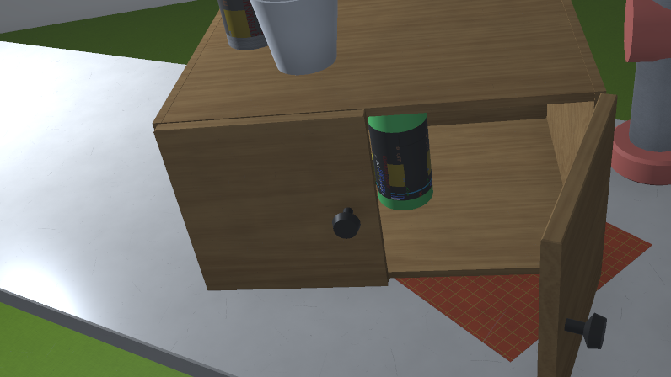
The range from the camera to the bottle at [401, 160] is 82 cm.
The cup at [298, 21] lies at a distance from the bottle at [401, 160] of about 21 cm.
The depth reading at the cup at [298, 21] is 69 cm.
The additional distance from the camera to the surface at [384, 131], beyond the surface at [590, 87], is 17 cm.
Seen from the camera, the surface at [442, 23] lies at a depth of 78 cm.
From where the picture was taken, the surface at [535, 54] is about 70 cm away.
